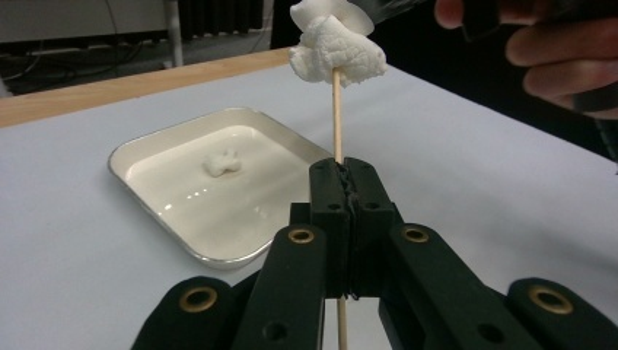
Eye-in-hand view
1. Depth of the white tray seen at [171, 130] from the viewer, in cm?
The camera is 28.1 cm from the white tray seen at [171, 130].
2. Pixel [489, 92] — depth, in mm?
Maybe 681 mm.
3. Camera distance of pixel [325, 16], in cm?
Approximately 15.0 cm.
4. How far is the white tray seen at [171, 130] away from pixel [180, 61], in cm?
It's about 157.5 cm.
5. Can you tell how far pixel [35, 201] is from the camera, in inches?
I'd estimate 8.7 in.
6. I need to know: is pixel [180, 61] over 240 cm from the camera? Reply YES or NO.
NO
